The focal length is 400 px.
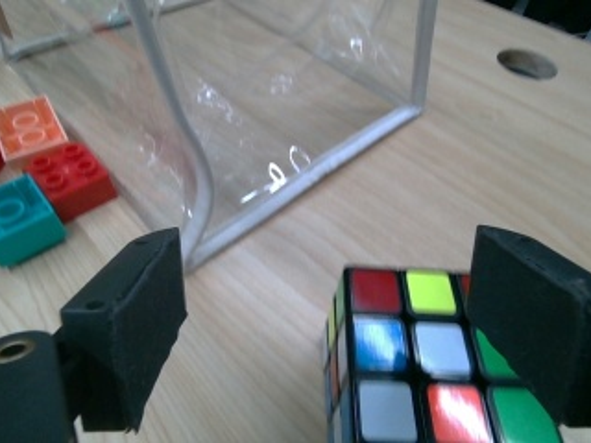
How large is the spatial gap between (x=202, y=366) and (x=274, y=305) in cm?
4.1

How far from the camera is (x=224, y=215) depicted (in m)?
0.218

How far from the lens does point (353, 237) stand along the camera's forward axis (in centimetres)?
21.4

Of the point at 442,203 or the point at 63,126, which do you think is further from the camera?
the point at 63,126

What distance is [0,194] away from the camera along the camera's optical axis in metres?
0.192

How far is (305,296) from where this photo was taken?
191 mm

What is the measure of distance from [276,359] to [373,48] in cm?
27.9

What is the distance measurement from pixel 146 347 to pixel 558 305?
0.239 ft

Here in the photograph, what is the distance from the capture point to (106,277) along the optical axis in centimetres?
7.2

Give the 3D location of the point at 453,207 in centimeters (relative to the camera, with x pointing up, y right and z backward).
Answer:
(0.8, 9.1, -23.2)

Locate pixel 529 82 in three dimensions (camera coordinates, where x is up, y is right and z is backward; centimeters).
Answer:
(11.3, 18.9, -32.4)

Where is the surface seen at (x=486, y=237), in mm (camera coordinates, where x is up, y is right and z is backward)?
(-3, 41, -87)

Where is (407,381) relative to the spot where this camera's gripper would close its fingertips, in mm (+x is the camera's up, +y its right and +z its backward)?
(-39, 24, -2)

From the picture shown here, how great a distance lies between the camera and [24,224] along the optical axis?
0.589ft

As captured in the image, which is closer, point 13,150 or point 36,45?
point 13,150

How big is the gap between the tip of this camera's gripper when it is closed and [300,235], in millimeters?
101

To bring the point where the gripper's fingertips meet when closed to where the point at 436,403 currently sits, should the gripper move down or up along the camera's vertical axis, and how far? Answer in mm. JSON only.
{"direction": "down", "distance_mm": 44}

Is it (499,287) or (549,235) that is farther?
(549,235)

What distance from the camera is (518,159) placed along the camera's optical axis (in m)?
0.263

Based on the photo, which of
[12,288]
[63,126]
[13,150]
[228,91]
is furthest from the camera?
[228,91]

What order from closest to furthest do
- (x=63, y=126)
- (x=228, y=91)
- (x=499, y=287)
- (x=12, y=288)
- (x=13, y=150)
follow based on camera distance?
(x=499, y=287)
(x=12, y=288)
(x=13, y=150)
(x=63, y=126)
(x=228, y=91)

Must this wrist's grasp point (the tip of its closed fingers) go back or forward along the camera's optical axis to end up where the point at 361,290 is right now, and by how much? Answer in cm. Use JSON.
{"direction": "forward", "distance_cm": 2.3}

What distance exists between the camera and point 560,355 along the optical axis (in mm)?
68

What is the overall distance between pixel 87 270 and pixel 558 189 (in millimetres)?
272

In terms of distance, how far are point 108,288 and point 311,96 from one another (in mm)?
250

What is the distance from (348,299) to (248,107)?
0.187m

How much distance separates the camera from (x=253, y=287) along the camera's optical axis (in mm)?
192
